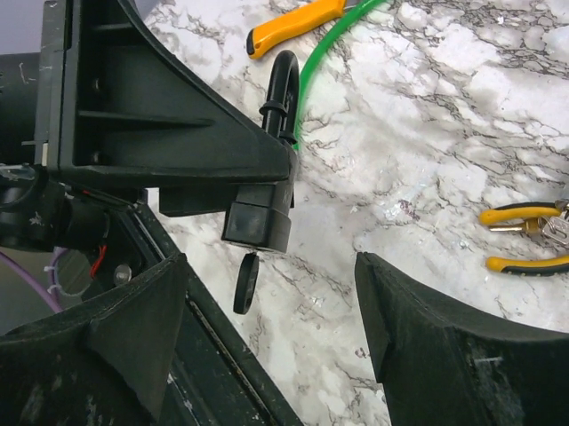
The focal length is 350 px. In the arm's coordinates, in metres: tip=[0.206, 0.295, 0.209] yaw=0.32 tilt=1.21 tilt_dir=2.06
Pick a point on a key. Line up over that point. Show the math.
Key: at (246, 282)
Where the gripper would land: (273, 261)
Offset right in the picture ≈ -0.013 m
Offset up in the picture ≈ -0.008 m
Picture right, in the arm's axes = (cos(yaw), sin(yaw)) = (cos(0.32), sin(0.32)) = (0.949, 0.315)
Picture up, in the arm's axes = (-sin(yaw), cos(yaw)) = (-0.315, 0.949)
Move = offset right × picture right + offset up × picture up = -0.013 × (0.949, 0.315) + (-0.008) × (-0.315, 0.949) = (-0.010, -0.012) m
New position = tip + move = (0.206, 0.295) + (-0.010, -0.012) = (0.196, 0.283) m
Length of the move = √((-0.010)² + (-0.012)²) = 0.016 m
Lined up before moving (within 0.02 m)? 0.016 < 0.02, so yes
